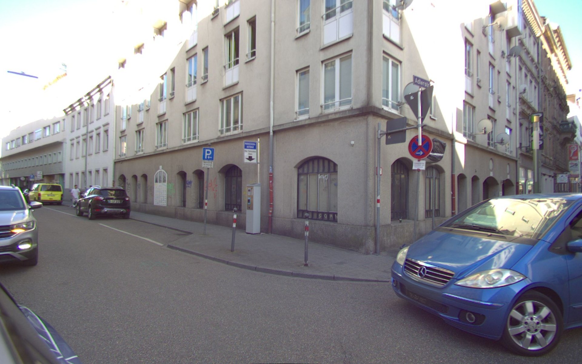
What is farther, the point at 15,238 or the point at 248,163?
the point at 248,163

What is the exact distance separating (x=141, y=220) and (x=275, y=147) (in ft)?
30.6

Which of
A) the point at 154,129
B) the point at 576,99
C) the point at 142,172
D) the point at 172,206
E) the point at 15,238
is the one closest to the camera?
the point at 15,238

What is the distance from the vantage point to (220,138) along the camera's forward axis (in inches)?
487

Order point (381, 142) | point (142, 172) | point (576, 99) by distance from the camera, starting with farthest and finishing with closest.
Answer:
point (576, 99) → point (142, 172) → point (381, 142)

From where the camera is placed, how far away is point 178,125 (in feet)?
50.7

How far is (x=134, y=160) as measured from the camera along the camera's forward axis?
20.0 meters

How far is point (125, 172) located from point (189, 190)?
951cm

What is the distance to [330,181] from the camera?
8742mm

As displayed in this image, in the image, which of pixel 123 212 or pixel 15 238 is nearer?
pixel 15 238

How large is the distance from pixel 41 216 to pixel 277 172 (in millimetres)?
15527

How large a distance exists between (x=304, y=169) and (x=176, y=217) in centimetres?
865

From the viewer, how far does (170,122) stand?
16126mm

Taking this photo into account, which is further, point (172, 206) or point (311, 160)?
point (172, 206)

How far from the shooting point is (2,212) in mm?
5577

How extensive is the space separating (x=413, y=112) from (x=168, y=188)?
1241 cm

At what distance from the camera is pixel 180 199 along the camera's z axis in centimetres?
1563

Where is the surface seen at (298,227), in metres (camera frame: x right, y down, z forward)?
(0.37, 1.39, 9.23)

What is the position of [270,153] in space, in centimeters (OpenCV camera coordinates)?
(-55, -90, 1029)

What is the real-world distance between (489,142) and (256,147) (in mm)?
11897

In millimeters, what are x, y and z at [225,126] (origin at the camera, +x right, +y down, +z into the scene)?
(-2556, -2206, 12577)

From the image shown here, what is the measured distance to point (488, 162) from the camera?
14497 mm

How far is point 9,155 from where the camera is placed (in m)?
51.5
